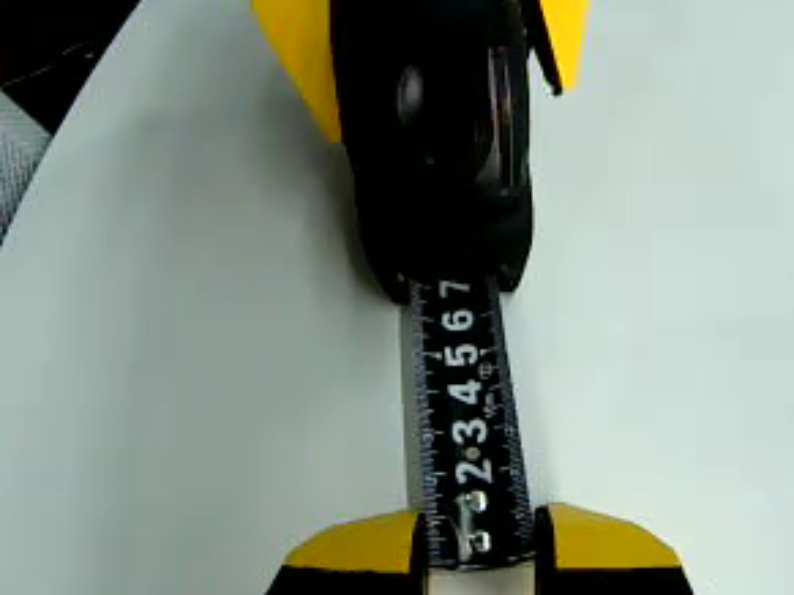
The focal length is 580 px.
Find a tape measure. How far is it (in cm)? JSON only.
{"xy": [473, 498], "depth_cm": 11.6}
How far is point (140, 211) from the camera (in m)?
0.185
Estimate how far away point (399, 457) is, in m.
0.134
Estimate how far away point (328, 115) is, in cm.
15.5
